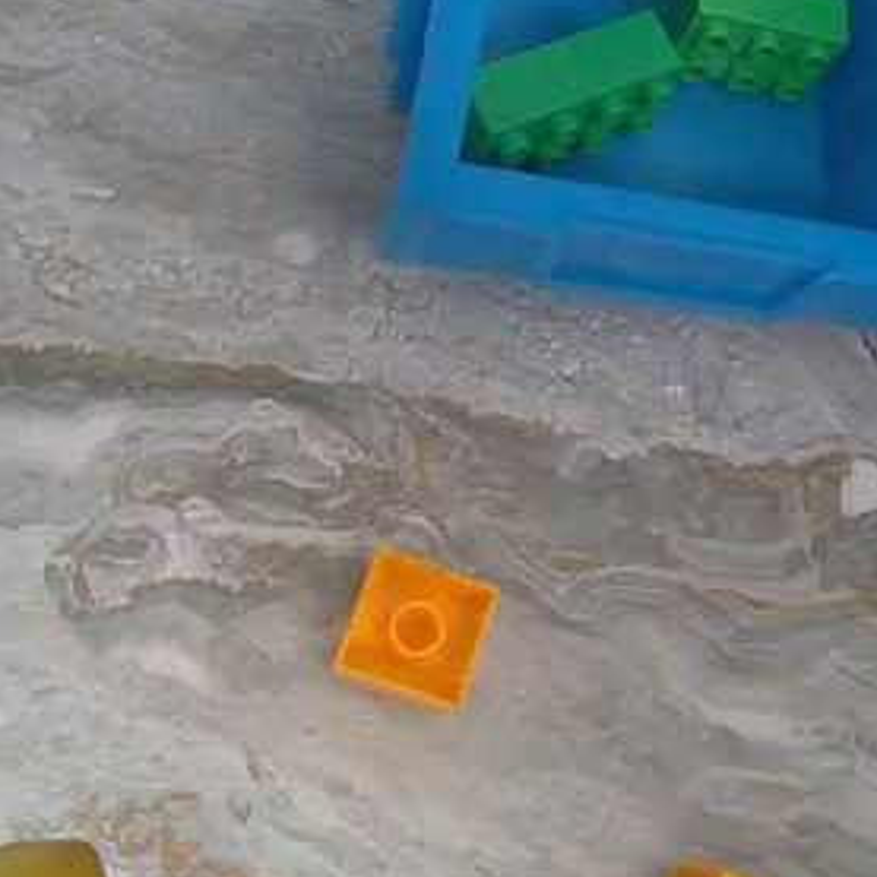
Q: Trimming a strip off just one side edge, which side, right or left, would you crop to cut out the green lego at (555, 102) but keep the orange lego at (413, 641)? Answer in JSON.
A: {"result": "right"}
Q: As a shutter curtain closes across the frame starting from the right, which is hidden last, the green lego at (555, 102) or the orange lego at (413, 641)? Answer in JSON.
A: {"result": "the orange lego"}
